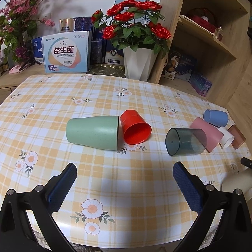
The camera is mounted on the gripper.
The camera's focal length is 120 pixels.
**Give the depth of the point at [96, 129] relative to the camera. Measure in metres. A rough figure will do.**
Close to 0.22 m.

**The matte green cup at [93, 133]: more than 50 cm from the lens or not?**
No.

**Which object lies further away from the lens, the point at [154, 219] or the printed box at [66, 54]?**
The more distant is the printed box at [66, 54].

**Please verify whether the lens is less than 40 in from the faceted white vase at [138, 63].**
Yes.

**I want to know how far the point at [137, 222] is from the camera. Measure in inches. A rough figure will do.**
I'd estimate 6 in.

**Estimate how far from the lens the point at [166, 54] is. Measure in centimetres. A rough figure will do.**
About 42 cm.

